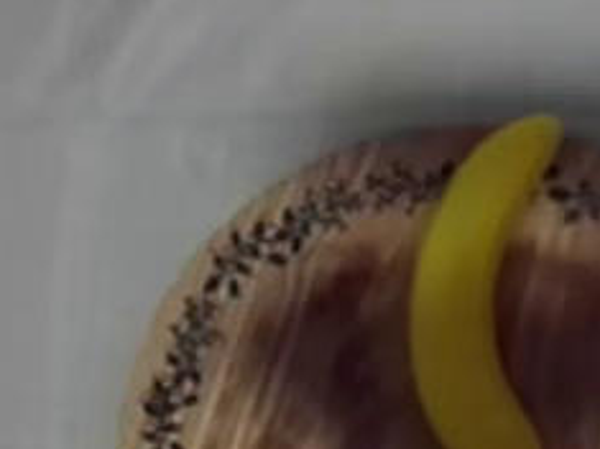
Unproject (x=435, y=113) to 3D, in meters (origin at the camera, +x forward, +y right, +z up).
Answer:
(0.407, 0.055, 0.046)

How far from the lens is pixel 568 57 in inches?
15.43

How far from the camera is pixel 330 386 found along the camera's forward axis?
15.97 inches

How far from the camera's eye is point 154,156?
0.45 metres

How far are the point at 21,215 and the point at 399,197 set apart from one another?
0.621ft

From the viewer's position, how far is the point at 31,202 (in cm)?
46.7

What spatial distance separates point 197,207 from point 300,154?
52 millimetres

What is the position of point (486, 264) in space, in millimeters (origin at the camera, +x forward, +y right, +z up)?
(355, 67, -14)

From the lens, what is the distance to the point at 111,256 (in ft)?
1.47

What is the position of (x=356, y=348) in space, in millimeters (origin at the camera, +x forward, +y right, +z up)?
(404, 23, -51)

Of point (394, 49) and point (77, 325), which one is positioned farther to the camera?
point (77, 325)

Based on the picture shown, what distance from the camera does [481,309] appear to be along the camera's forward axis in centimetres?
35.6

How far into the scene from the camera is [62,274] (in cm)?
45.7

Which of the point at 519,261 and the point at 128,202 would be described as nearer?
the point at 519,261

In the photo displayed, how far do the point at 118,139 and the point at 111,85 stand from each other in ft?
0.09

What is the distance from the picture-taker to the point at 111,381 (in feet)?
1.45

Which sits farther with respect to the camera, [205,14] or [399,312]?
[205,14]

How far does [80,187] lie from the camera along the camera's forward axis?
0.46m

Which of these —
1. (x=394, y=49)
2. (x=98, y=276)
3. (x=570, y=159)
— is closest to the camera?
(x=570, y=159)

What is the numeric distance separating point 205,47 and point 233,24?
0.02 meters

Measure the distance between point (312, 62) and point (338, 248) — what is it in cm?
8.4

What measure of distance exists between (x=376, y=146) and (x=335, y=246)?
44mm

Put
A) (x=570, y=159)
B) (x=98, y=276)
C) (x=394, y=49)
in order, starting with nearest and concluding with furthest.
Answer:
1. (x=570, y=159)
2. (x=394, y=49)
3. (x=98, y=276)
